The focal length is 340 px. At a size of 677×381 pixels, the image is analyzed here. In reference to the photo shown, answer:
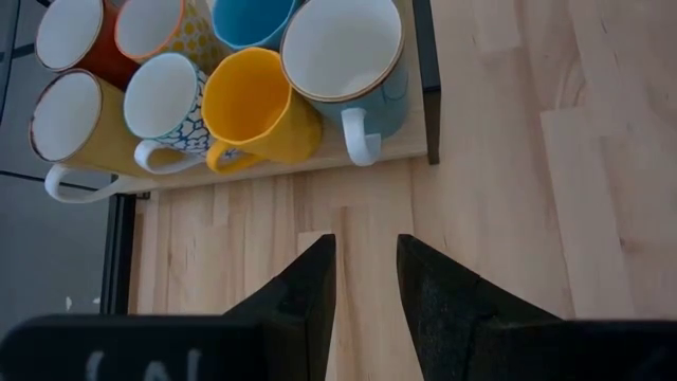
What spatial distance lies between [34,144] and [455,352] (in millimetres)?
426

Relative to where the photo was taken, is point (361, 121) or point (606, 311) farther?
point (606, 311)

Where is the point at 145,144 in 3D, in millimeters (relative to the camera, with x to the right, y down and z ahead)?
(-181, -46, 315)

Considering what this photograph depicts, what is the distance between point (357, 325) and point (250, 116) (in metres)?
0.244

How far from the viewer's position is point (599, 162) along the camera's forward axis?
12.96 inches

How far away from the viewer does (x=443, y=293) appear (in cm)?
7.1

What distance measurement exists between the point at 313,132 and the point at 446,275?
0.272 metres

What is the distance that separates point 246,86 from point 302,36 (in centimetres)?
8.5

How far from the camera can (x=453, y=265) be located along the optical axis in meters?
0.083

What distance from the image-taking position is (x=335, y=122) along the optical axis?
28.2 cm

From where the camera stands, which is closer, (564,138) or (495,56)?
(564,138)

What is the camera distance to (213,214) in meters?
0.447

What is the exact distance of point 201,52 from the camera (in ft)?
1.154

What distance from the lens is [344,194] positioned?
399 mm

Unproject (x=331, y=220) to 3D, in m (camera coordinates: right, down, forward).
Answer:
(-0.011, 0.030, 0.397)

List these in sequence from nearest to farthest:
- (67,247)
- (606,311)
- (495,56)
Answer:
(606,311) → (495,56) → (67,247)

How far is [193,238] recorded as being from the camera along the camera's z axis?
17.69 inches

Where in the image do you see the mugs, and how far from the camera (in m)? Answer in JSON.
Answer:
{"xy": [249, 106], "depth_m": 0.333}
